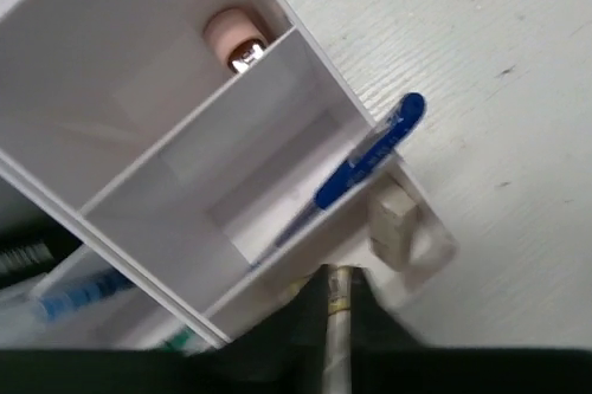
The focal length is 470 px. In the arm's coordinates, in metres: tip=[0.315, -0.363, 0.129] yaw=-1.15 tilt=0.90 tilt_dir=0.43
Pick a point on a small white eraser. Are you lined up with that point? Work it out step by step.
Small white eraser: pixel (393, 211)
Going straight down, the gripper lands at: (340, 276)
Offset right in the picture ~ 0.020 m
Offset up in the picture ~ 0.024 m
Picture right, in the arm's axes = (cos(yaw), sin(yaw)) = (cos(-1.15), sin(-1.15)) = (0.408, -0.913)
Picture up, in the arm's axes = (-sin(yaw), cos(yaw)) = (0.913, 0.408)
Move = offset right * picture right + offset up * picture up = 0.020 * (0.408, -0.913) + 0.024 * (0.913, 0.408) = (0.030, -0.008) m
New position = tip + move = (0.315, -0.363) + (0.030, -0.008) = (0.345, -0.371) m
Distance to move = sqrt(0.030**2 + (-0.008)**2) = 0.031 m
Lined up (within 0.02 m)? 0.031 >= 0.02, so no
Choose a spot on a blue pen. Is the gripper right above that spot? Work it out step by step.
Blue pen: pixel (406, 114)
Going straight down, the gripper lands at: (340, 276)
Offset right in the picture ~ 0.021 m
Offset up in the picture ~ 0.050 m
Picture right, in the arm's axes = (cos(yaw), sin(yaw)) = (cos(-1.15), sin(-1.15)) = (0.408, -0.913)
Picture up, in the arm's axes = (-sin(yaw), cos(yaw)) = (0.913, 0.408)
Move = offset right * picture right + offset up * picture up = 0.021 * (0.408, -0.913) + 0.050 * (0.913, 0.408) = (0.054, 0.001) m
New position = tip + move = (0.315, -0.363) + (0.054, 0.001) = (0.369, -0.362) m
Distance to move = sqrt(0.054**2 + 0.001**2) = 0.054 m
Lined up (within 0.02 m)? 0.054 >= 0.02, so no
